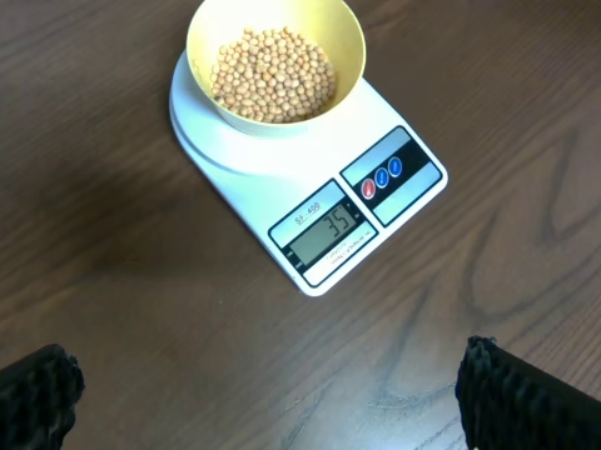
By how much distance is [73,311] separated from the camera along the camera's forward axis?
288 millimetres

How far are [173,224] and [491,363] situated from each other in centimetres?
26.7

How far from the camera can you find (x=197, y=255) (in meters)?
0.309

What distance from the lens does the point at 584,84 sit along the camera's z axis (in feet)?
1.273

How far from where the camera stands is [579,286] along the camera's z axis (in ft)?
1.106

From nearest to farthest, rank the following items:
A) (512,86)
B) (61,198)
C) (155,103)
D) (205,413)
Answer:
(205,413), (61,198), (155,103), (512,86)

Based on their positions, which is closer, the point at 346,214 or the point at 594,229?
the point at 346,214

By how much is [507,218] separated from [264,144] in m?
0.209

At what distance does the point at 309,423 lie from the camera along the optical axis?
28.8 centimetres

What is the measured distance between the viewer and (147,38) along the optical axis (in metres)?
0.353

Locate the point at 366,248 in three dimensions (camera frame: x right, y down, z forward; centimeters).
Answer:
(4.9, 1.7, 31.0)

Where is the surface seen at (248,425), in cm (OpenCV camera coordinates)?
(-3.7, 14.1, 28.3)

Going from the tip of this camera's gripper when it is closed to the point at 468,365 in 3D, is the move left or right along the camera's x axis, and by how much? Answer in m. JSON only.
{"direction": "right", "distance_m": 0.047}

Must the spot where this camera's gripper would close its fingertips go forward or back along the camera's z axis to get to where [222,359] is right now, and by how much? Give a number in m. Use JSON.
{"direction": "forward", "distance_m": 0.197}

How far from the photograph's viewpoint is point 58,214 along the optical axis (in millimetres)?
305

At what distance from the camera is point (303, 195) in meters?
0.308

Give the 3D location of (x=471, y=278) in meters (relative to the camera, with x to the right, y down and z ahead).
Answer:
(0.133, 0.042, 0.329)

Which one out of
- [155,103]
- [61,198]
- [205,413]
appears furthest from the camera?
[155,103]

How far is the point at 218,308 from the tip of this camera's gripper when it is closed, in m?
0.215

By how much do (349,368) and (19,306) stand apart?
0.248m

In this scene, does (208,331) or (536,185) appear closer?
(208,331)

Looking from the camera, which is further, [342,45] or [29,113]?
[29,113]

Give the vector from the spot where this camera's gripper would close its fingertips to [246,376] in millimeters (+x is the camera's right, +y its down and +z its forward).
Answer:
(-32, 76, 196)

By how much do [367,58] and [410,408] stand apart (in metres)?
0.293

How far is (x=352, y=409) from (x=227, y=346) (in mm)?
100

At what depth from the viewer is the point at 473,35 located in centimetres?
39.0

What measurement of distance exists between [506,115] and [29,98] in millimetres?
414
